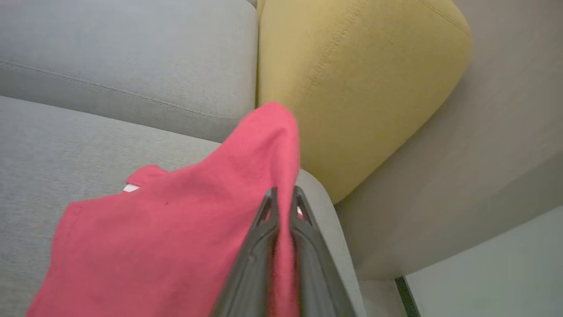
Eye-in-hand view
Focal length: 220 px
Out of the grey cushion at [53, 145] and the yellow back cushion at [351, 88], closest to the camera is the grey cushion.
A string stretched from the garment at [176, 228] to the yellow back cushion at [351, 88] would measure 14.2 in.
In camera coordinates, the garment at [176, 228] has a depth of 5.8 in.
